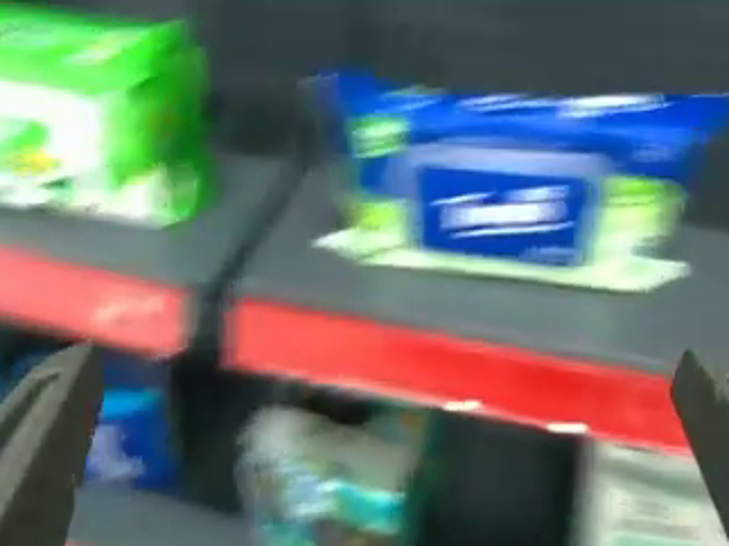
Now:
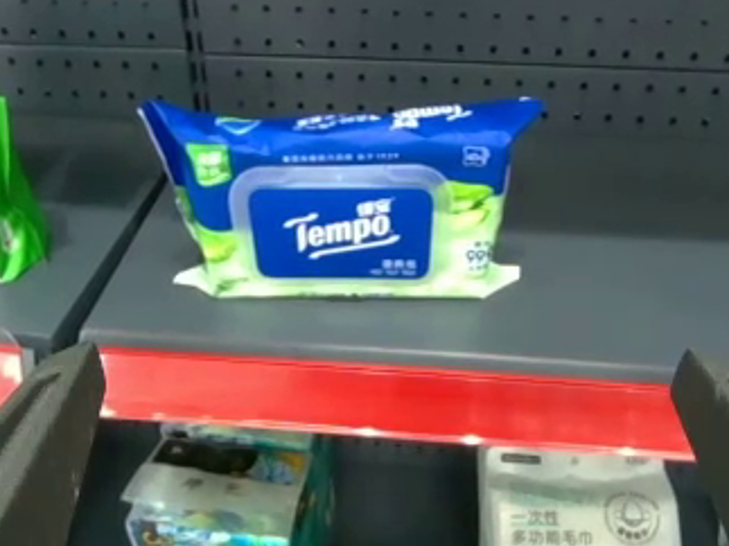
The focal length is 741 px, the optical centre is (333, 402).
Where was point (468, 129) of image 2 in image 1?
[650, 123]
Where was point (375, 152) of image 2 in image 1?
[546, 139]
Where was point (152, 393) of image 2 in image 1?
[282, 349]
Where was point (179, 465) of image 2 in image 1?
[304, 410]
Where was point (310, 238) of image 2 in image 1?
[461, 217]
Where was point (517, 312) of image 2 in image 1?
[671, 310]
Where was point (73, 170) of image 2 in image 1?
[231, 116]
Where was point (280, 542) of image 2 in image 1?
[386, 497]
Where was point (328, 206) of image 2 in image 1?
[487, 188]
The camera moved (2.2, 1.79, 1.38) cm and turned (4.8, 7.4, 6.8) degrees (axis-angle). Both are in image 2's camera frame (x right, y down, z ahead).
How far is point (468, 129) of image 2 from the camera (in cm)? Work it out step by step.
Match in image 1: (650, 123)
Lens distortion: small
Corrected for the turn = (650, 123) rotated by (-4.8, -7.4, -6.8) degrees = (507, 174)
Parallax in y = 174 - 129 = 45 px
Pixels from centre = 174 - 402 = -228 px
Depth = (focal length * move down - pixels from centre * move ahead) / parallax = (741 * 1.79 - (-228) * 1.38) / 45 = (1326.39 - (-314.64)) / 45 = 1641.03 / 45 = 36.5 cm
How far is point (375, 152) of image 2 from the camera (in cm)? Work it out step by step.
Match in image 1: (546, 139)
Lens distortion: small
Corrected for the turn = (546, 139) rotated by (-4.8, -7.4, -6.8) degrees = (415, 196)
Parallax in y = 196 - 152 = 44 px
Pixels from centre = 196 - 402 = -206 px
Depth = (focal length * move down - pixels from centre * move ahead) / parallax = (741 * 1.79 - (-206) * 1.38) / 44 = (1326.39 - (-284.28)) / 44 = 1610.67 / 44 = 36.6 cm
